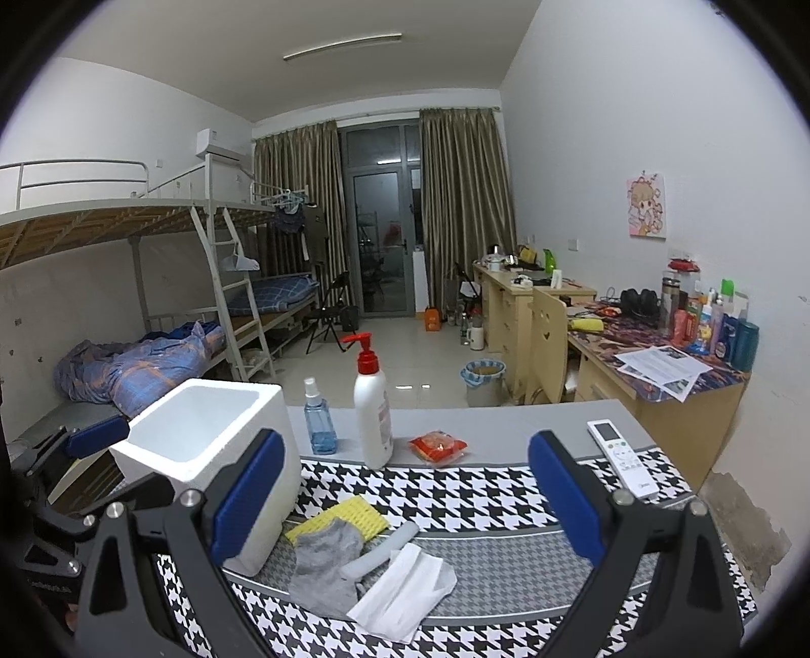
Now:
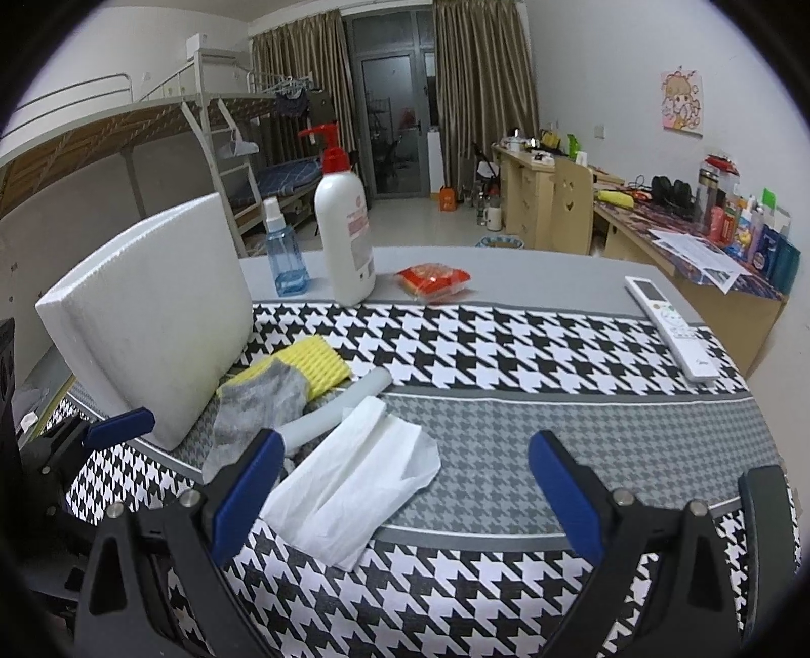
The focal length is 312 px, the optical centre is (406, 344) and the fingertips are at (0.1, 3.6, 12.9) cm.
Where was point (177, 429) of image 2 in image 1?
[259, 563]
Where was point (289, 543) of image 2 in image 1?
[367, 633]
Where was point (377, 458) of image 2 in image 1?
[418, 580]
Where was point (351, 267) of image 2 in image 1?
[379, 443]
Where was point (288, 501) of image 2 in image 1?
[368, 609]
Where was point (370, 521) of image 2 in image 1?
[418, 615]
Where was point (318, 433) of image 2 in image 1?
[375, 566]
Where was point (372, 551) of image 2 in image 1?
[421, 632]
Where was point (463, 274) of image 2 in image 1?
[462, 443]
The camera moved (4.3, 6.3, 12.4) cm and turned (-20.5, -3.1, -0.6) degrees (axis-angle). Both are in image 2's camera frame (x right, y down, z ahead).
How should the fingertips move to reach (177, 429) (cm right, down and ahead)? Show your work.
Same point in image 1: (259, 563)
Lens distortion: too large to triangulate
Estimated depth ≈ 20.2 cm
Right of the camera ≈ -19.1 cm
Down from the camera ≈ 7.1 cm
Offset = (right, down, depth) − fingertips = (-19.1, 7.1, 20.2) − (0.1, 3.6, 12.9) = (-19.2, 3.5, 7.3) cm
Between the fingers? no
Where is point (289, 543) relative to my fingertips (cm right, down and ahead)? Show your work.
Same point in image 1: (367, 633)
Lens distortion: too large to triangulate
Estimated depth ≈ 13.8 cm
Right of the camera ≈ -6.5 cm
Down from the camera ≈ 11.1 cm
Offset = (right, down, depth) − fingertips = (-6.5, 11.1, 13.8) − (0.1, 3.6, 12.9) = (-6.6, 7.5, 0.9) cm
Between the fingers? no
